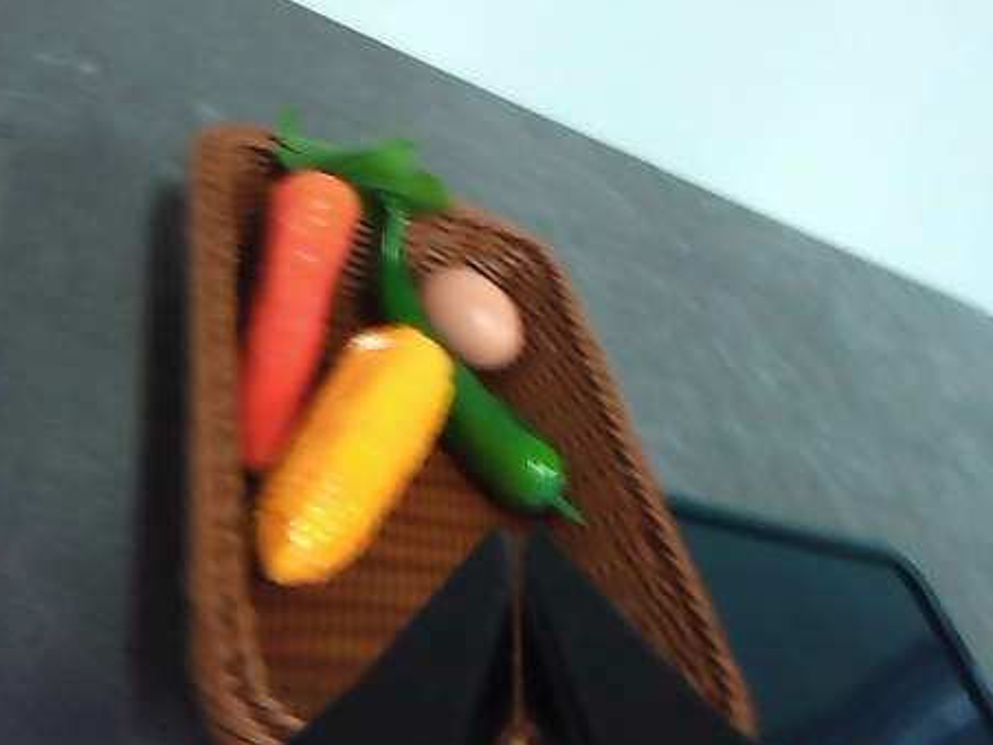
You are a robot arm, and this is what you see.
> Is it the egg or the red-orange carrot that's closer to the camera?
A. the egg B. the red-orange carrot
B.
> The corn — how wide is it in reality?
A. 102 millimeters B. 222 millimeters C. 47 millimeters D. 482 millimeters
C.
> whats closer to the camera the corn or the green pepper
A. the green pepper B. the corn
B.
